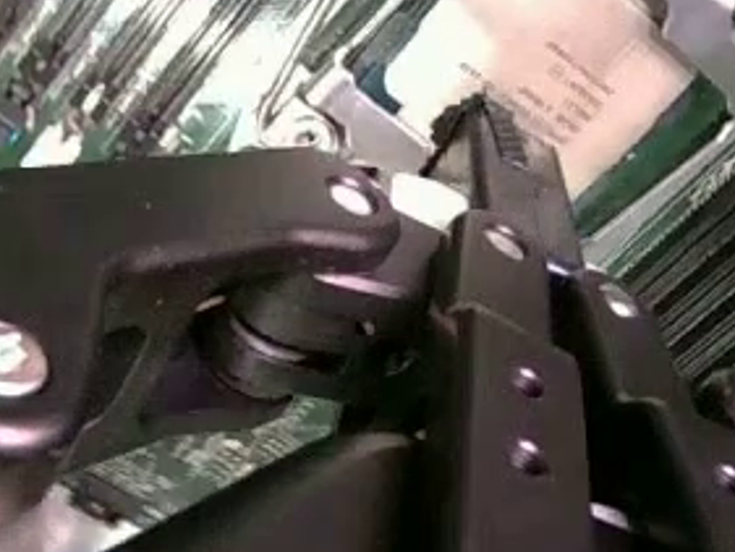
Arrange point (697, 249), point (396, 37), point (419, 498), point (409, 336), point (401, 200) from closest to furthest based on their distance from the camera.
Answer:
point (419, 498)
point (409, 336)
point (401, 200)
point (396, 37)
point (697, 249)

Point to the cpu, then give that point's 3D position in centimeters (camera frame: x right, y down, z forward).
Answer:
(571,56), at (3.5, -3.8, 17.7)

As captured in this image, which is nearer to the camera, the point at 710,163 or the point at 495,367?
the point at 495,367

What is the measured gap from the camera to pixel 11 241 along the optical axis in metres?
0.086

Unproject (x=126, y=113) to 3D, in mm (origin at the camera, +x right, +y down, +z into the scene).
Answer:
(-44, -30, 192)

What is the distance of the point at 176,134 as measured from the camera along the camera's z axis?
0.194 m

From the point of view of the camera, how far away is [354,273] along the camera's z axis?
0.378 ft

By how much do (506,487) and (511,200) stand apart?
0.232ft

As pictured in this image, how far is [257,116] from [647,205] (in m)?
0.077

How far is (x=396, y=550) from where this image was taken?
0.262ft

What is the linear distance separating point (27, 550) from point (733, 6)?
147mm

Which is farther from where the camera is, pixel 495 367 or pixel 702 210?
pixel 702 210

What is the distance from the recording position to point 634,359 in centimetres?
11.7

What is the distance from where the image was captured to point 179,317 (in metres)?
0.103

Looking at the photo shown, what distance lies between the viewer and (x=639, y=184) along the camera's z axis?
19.6cm

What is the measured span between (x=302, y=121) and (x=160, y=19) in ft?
0.100

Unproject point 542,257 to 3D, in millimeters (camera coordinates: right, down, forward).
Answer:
(22, -2, 128)

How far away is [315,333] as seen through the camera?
0.117 metres
